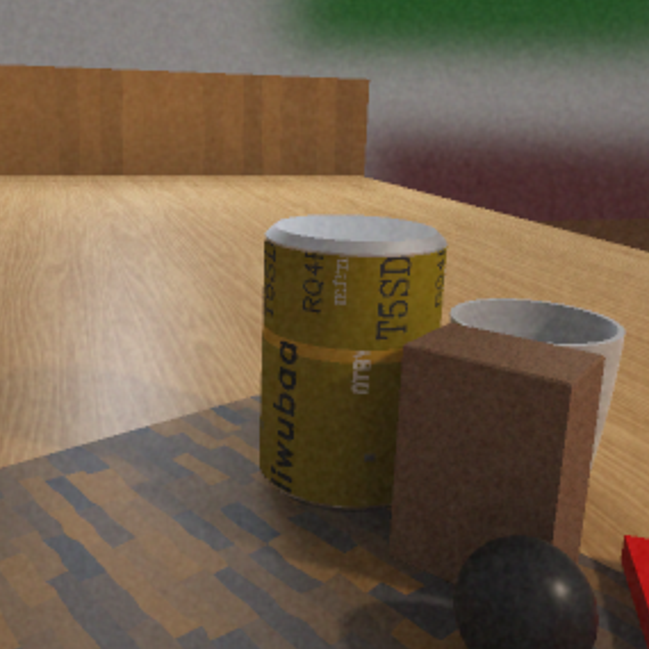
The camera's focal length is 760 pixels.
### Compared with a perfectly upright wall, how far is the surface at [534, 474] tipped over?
0°.

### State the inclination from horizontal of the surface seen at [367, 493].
90°.

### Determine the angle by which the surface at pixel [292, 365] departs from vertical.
0°.

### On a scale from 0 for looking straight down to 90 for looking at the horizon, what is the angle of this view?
73°.

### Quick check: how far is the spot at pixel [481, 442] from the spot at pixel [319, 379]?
7 centimeters.

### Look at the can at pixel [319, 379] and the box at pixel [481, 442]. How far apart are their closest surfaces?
1 centimeter.

